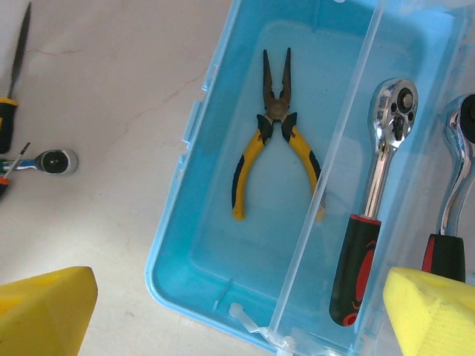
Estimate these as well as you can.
[request] Counting pixel rows from the top of the image, which of the ratchet wrench @ (375,208) or the yellow-handled pliers @ (277,110) has the lower row index?
A: the ratchet wrench B: the yellow-handled pliers
[reply] B
[request] After spinning the image half a turn, is the small ratchet @ (56,160) on the left-hand side?
A: yes B: no
[reply] B
[request] Approaching the ratchet wrench @ (375,208) to sweep it over to the yellow-handled pliers @ (277,110): come at it from the right or left, in camera terms?
A: left B: right
[reply] B
[request] A hand sweeping in sideways from the left side of the frame would come level with which one first, the yellow-handled pliers @ (277,110) or the small ratchet @ (56,160)?
A: the small ratchet B: the yellow-handled pliers
[reply] A
[request] By the rule that equal-sized things look smaller with distance, which of two equal-sized objects at these positions would seem largest, the yellow-handled pliers @ (277,110) or the ratchet wrench @ (375,208)?
A: the ratchet wrench B: the yellow-handled pliers
[reply] A
[request] Reading the image line by line, starting at the top like a page of text, which of the ratchet wrench @ (375,208) or the yellow-handled pliers @ (277,110) comes earlier?
A: the yellow-handled pliers B: the ratchet wrench
[reply] A
